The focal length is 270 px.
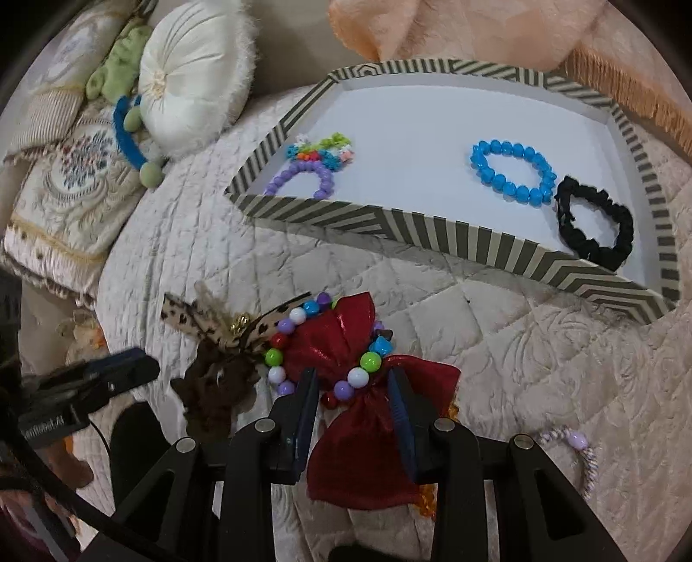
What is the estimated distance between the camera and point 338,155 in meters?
0.202

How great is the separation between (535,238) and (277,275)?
17.5 cm

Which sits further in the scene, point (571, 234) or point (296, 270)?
point (296, 270)

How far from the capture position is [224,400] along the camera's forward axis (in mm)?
145

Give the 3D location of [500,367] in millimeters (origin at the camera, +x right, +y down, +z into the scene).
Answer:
(76, 30, 116)

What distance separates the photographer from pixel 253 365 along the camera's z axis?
15.9 cm

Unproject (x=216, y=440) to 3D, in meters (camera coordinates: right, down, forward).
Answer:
(-0.083, 0.084, 0.138)

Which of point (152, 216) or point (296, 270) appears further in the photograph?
point (152, 216)

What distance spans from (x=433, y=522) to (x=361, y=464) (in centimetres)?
5.3

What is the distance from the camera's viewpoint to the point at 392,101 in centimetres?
22.0

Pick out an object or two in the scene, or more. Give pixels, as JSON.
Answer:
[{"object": "blue bead bracelet", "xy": [513, 171]}]

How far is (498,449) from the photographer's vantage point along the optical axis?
0.065 metres

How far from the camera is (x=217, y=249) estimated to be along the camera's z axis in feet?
0.763

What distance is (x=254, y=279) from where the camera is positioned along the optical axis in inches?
7.71

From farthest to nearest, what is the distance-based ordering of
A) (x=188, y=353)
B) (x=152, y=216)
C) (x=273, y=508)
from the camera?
(x=152, y=216) > (x=188, y=353) > (x=273, y=508)

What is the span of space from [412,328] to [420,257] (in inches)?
1.73

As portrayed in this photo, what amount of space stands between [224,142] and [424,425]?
1.563ft

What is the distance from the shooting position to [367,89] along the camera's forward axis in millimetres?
247
